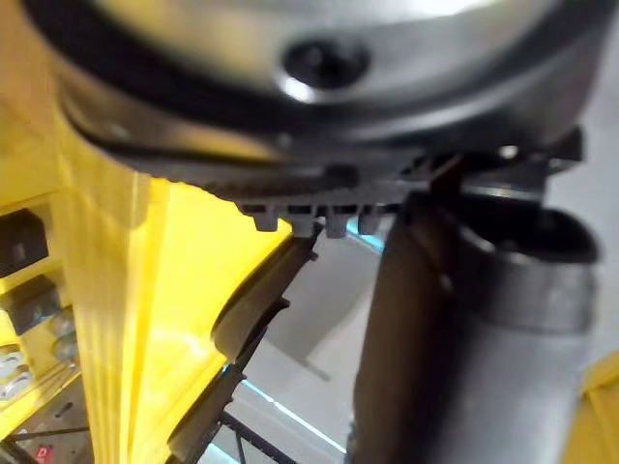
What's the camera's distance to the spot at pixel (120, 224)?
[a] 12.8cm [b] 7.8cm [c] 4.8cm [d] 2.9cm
a
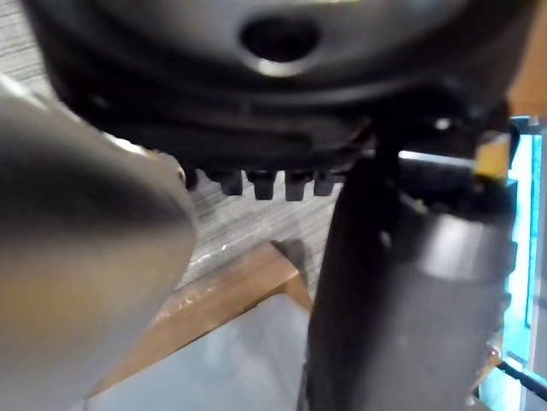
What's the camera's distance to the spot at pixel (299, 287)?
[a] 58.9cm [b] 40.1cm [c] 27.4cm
a
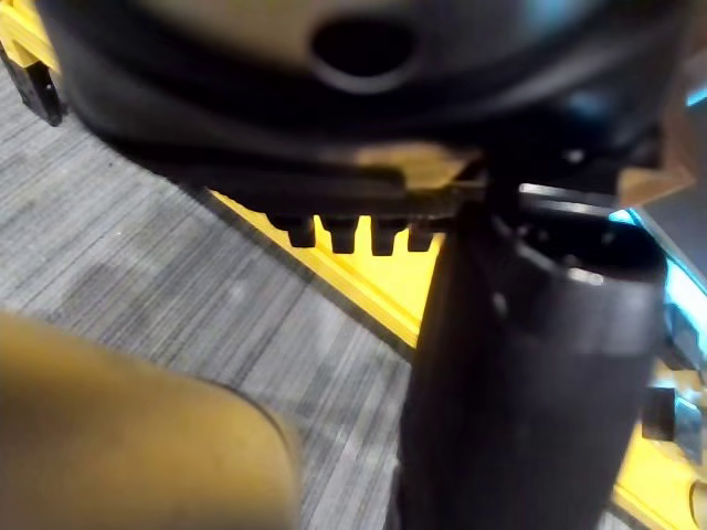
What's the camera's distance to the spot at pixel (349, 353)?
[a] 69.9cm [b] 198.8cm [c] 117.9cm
a
